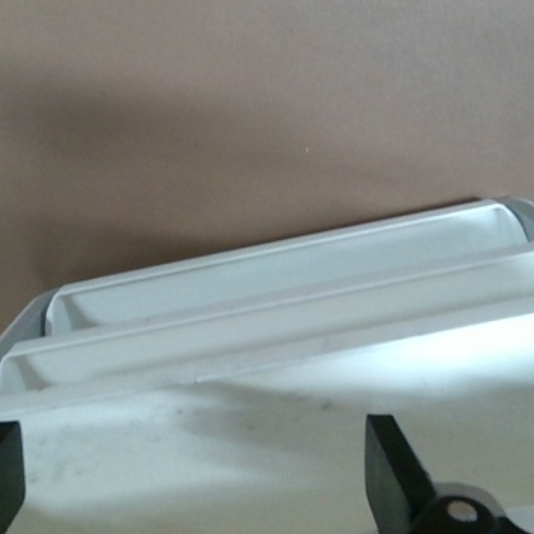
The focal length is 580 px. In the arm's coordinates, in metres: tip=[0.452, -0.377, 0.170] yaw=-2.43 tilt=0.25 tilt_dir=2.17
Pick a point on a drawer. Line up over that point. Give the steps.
Drawer: pixel (273, 383)
Going straight down, the gripper lands at: (204, 379)
Error right in the image ≈ 0.022 m
Error up in the image ≈ 0.000 m
Image right, in the arm's axes = (cos(yaw), sin(yaw)) = (cos(-2.43), sin(-2.43)) = (-0.757, -0.653)
Image up, in the arm's axes = (-sin(yaw), cos(yaw)) = (0.653, -0.757)
Move = error right × image right + error up × image up = 0.022 × (-0.757, -0.653) + 0.000 × (0.653, -0.757) = (-0.017, -0.014) m
Target = tip + move = (0.452, -0.377) + (-0.017, -0.014) = (0.435, -0.391) m
Length of the move = √((-0.017)² + (-0.014)²) = 0.022 m
Lined up before moving (within 0.02 m)? 0.022 ≥ 0.02, so no
